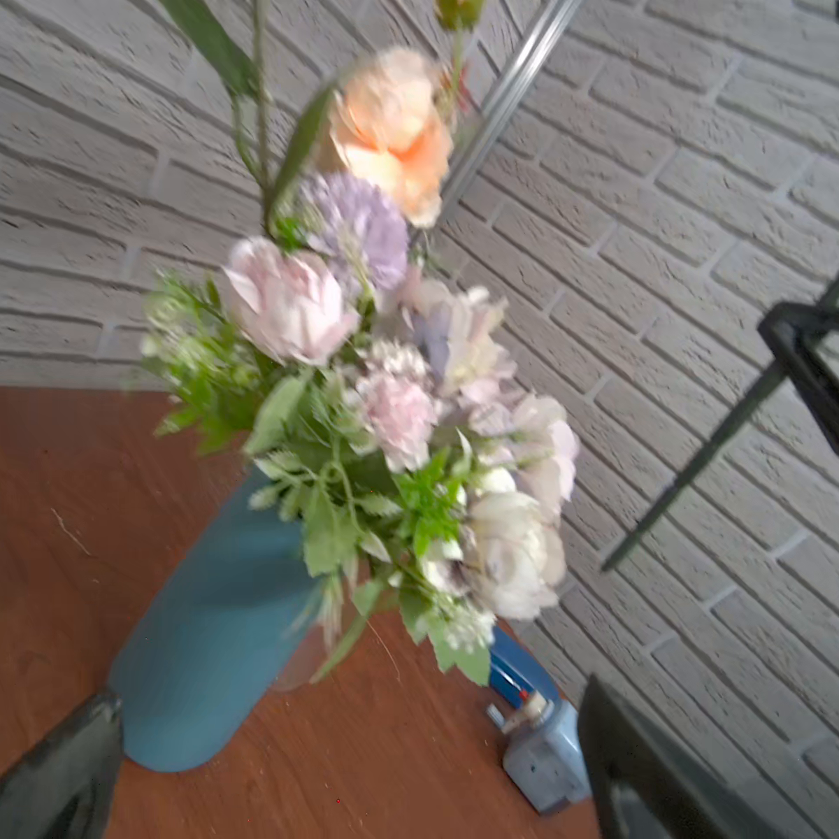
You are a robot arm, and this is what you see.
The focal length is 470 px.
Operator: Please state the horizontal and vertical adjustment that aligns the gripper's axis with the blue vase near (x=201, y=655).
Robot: left: 84 mm and down: 137 mm
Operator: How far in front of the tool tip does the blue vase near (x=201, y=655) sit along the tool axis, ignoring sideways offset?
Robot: 128 mm
